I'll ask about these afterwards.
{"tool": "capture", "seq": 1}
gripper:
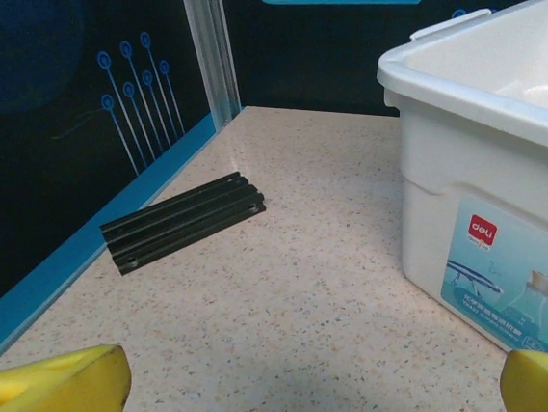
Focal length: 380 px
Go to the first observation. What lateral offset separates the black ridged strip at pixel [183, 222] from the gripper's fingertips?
left 0.127 m
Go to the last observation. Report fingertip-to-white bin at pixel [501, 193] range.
0.141 m
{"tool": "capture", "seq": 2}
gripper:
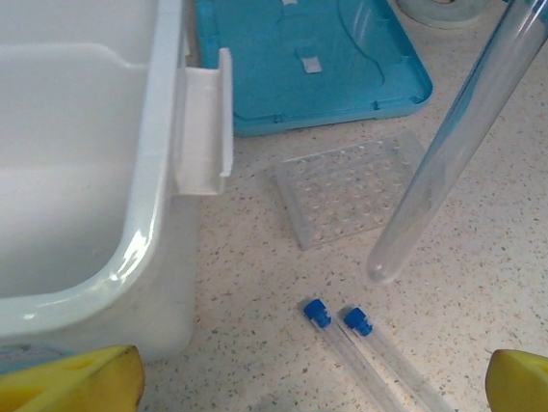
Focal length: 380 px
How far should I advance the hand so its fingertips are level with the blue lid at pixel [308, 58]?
0.418 m
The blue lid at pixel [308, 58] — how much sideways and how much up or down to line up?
left 0.008 m, up 0.054 m
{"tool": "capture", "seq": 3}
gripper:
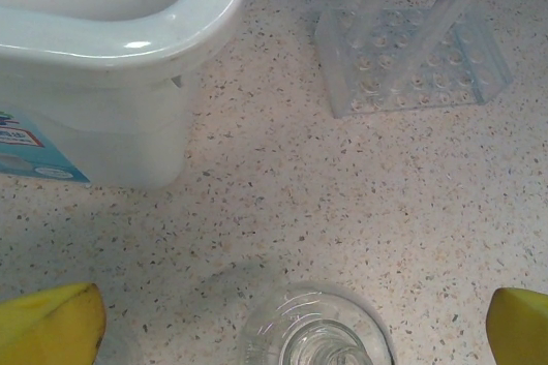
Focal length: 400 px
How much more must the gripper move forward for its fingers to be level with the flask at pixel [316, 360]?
0.039 m
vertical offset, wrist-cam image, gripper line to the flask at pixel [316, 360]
down 0.071 m
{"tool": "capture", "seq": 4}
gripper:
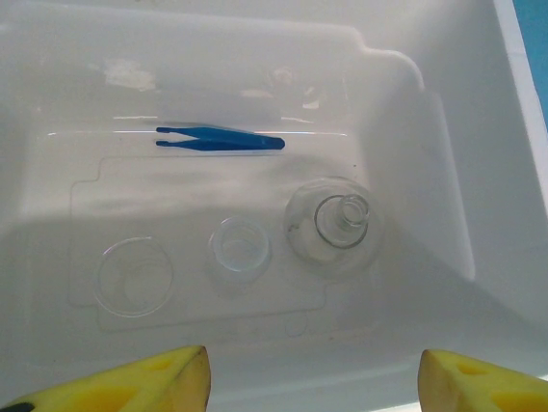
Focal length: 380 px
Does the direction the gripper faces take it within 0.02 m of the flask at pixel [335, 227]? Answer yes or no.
no
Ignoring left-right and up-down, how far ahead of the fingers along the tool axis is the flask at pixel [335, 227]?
0.167 m
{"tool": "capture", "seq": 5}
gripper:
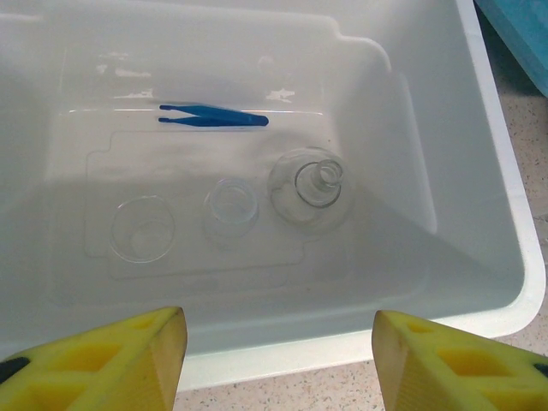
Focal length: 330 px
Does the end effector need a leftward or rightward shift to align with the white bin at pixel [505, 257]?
right
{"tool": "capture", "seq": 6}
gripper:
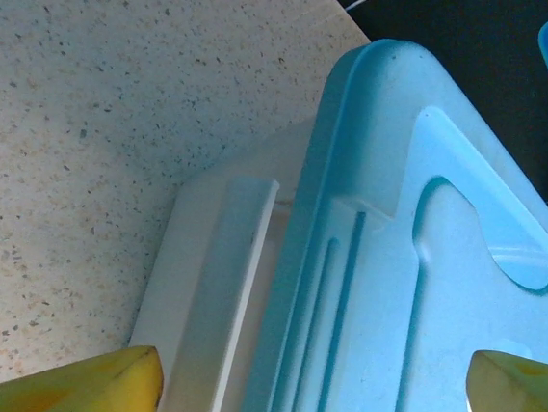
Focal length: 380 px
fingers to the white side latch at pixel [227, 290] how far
0.030 m
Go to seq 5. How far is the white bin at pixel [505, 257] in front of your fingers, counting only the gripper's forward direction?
0.079 m
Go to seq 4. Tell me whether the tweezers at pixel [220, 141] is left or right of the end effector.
left
